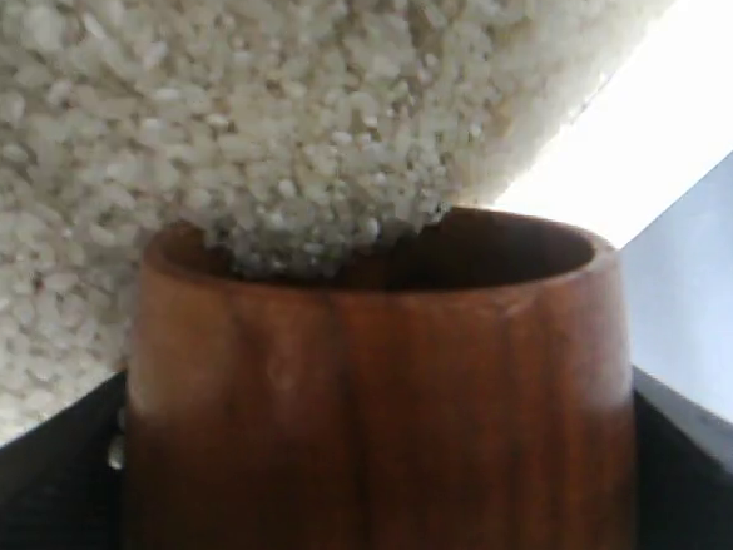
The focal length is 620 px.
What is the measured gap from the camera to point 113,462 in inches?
3.57

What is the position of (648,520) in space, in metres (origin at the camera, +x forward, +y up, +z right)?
(0.091, -0.035, 0.041)

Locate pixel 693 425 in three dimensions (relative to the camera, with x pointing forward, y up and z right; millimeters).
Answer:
(84, -20, 44)

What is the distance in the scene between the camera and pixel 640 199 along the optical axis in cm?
33.8

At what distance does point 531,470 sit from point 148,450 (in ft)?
0.158

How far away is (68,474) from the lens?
0.079 meters

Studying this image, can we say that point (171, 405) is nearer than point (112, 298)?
Yes

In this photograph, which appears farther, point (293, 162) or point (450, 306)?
point (293, 162)

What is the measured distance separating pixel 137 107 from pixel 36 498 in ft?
0.165

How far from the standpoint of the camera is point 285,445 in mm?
70

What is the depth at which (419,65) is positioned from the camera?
0.100 meters

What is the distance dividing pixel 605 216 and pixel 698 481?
268mm

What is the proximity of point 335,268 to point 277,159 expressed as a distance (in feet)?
0.100

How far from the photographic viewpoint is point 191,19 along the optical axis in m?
0.080

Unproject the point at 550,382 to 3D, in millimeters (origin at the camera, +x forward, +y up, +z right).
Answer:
(75, -13, 22)

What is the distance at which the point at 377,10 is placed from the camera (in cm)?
9.0

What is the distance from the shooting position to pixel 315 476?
70 mm

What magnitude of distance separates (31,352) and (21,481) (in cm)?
3.4

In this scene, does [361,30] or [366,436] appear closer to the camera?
[366,436]

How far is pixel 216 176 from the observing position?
0.096m
